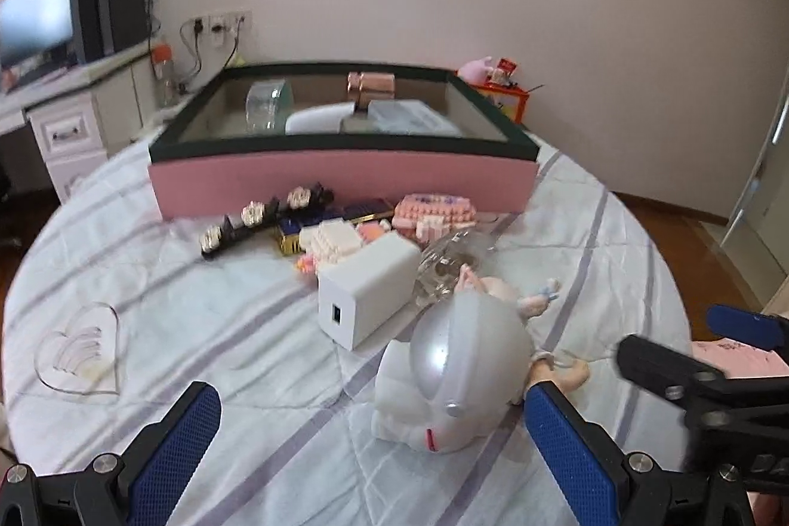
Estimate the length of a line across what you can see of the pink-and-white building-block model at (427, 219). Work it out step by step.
True size ≈ 5.2 cm
Opposite edges: (392, 219), (477, 219)
Apparent size = 477 − 392 = 85 px
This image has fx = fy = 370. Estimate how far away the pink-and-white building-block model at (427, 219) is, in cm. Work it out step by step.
Depth = focal length × true size ÷ apparent size = 370 × 5.2 ÷ 85 = 22.6 cm
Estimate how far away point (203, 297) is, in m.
0.188
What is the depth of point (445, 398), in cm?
10.9
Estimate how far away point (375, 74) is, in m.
0.370
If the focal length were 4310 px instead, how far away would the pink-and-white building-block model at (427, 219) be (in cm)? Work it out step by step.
Depth = focal length × true size ÷ apparent size = 4310 × 5.2 ÷ 85 = 263.7 cm
